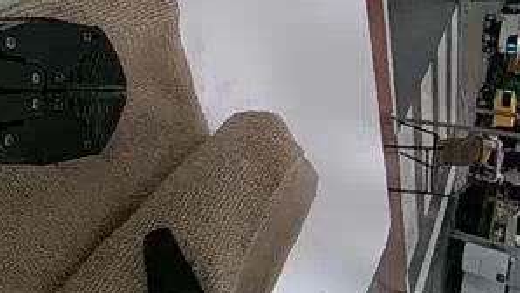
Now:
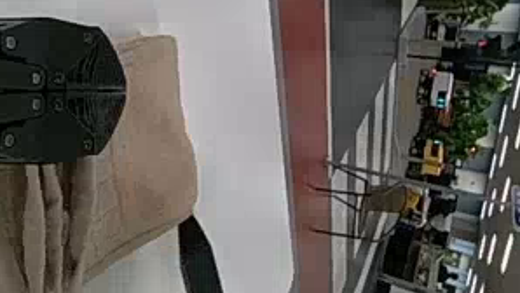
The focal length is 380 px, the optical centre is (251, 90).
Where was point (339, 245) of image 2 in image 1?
[409, 201]
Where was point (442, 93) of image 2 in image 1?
[512, 37]
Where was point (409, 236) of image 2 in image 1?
[482, 192]
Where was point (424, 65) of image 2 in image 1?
[490, 8]
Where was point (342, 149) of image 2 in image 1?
[406, 102]
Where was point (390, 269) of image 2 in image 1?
[463, 225]
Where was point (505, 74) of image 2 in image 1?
out of view
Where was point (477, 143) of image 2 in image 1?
out of view
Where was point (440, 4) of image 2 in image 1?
out of view
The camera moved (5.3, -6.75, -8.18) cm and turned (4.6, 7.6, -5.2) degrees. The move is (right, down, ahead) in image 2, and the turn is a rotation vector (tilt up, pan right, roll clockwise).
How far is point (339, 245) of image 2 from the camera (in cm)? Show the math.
In image 1: (409, 201)
Lens distortion: small
Without the rotation = (409, 201) rotated by (-4.6, -7.6, 5.2) degrees = (344, 241)
Disparity in x = 344 − 339 = 5 px, too small to triangulate
Estimated depth ≈ 461.0 cm
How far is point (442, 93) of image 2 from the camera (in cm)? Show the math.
In image 1: (512, 37)
Lens distortion: small
Without the rotation = (512, 37) rotated by (-4.6, -7.6, 5.2) degrees = (445, 90)
Disparity in x = 445 − 442 = 3 px, too small to triangulate
Estimated depth ≈ 879.2 cm
